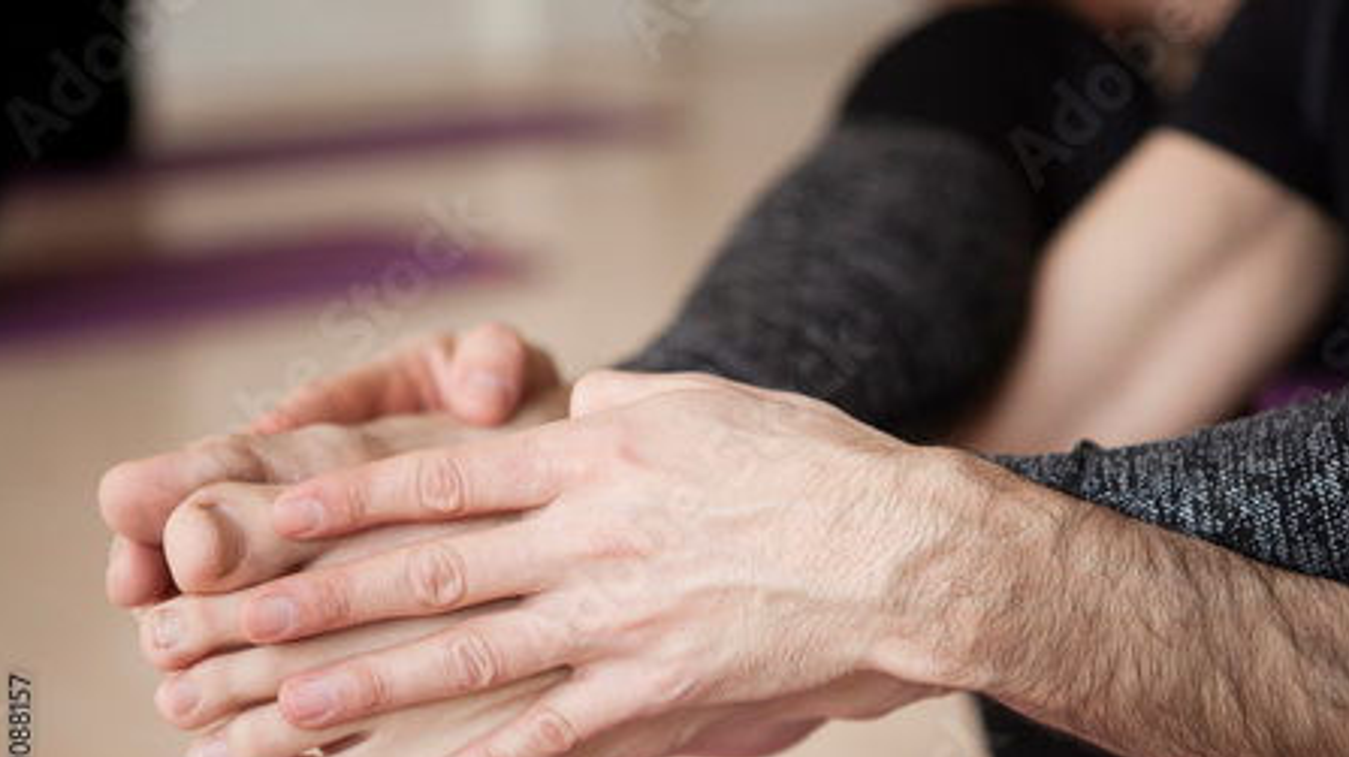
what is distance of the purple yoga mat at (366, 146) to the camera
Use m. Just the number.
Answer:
2.95
